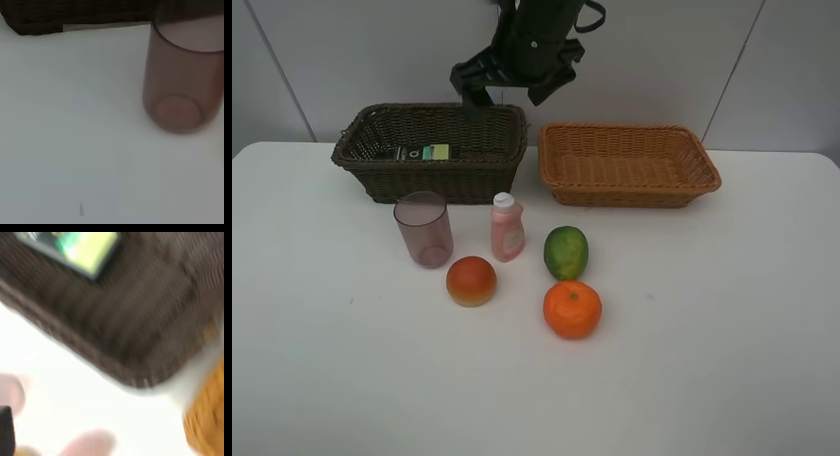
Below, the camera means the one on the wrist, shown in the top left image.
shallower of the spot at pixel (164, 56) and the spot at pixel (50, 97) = The spot at pixel (164, 56).
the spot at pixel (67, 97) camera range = 16.9 inches.
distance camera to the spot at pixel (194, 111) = 15.1 inches.
